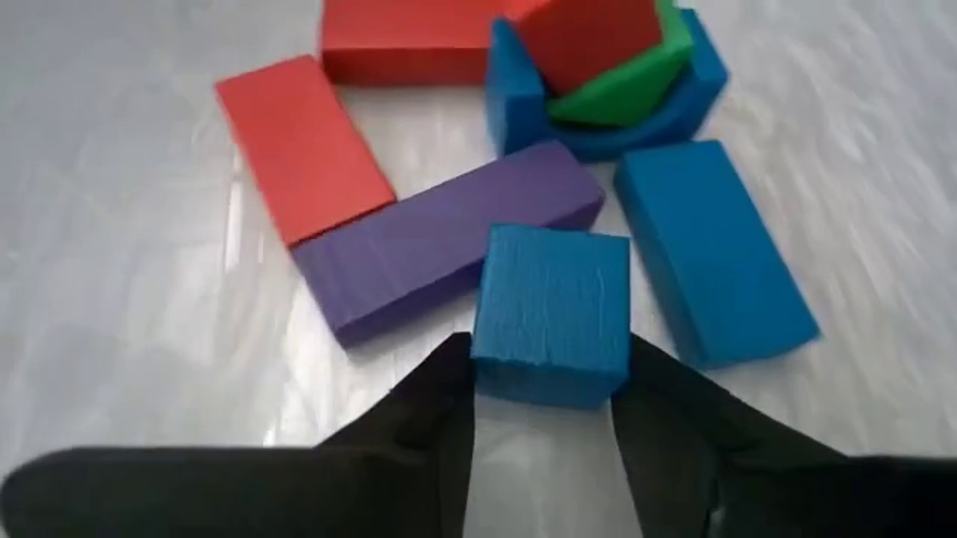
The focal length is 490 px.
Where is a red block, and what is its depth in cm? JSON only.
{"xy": [588, 35], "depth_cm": 11.0}
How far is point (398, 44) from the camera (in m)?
0.142
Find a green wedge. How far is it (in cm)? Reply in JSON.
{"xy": [628, 87], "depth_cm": 11.9}
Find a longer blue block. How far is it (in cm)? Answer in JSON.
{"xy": [712, 248], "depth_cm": 11.9}
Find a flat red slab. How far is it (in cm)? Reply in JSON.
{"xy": [301, 145], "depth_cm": 12.5}
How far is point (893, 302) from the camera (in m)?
0.132
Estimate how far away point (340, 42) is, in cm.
14.2
